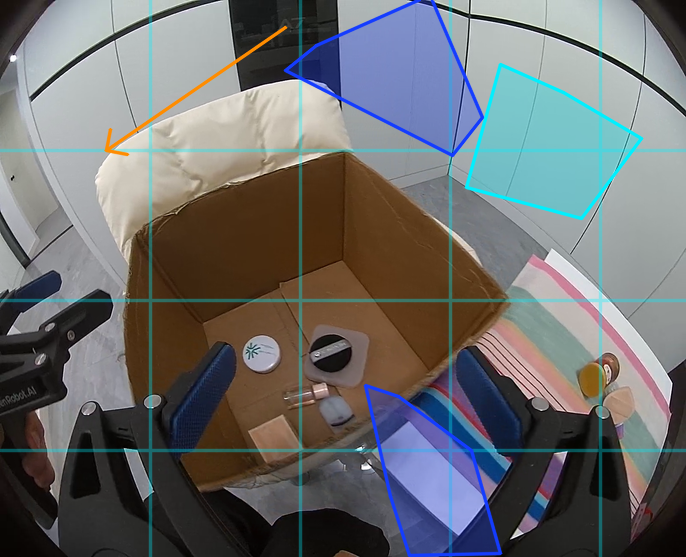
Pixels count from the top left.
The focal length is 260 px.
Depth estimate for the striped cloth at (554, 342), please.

Maybe 317 mm.

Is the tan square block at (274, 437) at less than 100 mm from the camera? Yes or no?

no

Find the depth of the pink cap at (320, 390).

Its depth is about 317 mm.

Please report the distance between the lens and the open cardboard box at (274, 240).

371 mm.

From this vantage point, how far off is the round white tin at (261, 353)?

It's roughly 353 mm from the lens.

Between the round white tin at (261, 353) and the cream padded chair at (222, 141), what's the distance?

About 381 mm.

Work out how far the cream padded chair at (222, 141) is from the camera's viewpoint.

About 413 mm.

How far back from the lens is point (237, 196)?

290 mm, roughly.

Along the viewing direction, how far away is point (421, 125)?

It's about 1149 mm away.

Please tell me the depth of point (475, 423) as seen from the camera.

Roughly 262 mm from the viewpoint.

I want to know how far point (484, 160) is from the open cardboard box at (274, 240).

Approximately 1333 mm.

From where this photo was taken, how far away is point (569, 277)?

Around 401 mm.

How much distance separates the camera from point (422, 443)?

The camera is 254 mm from point (422, 443).

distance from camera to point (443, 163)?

Approximately 1426 mm.

